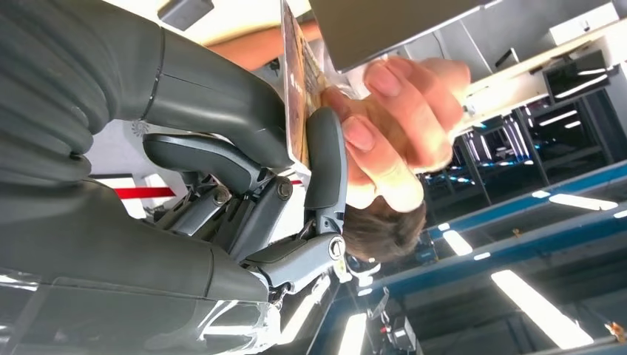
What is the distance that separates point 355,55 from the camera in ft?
0.832

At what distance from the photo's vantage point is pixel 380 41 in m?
0.248

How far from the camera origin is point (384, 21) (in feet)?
0.823

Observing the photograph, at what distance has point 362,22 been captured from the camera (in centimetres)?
25.7

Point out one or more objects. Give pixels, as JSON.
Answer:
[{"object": "card", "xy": [296, 82]}]
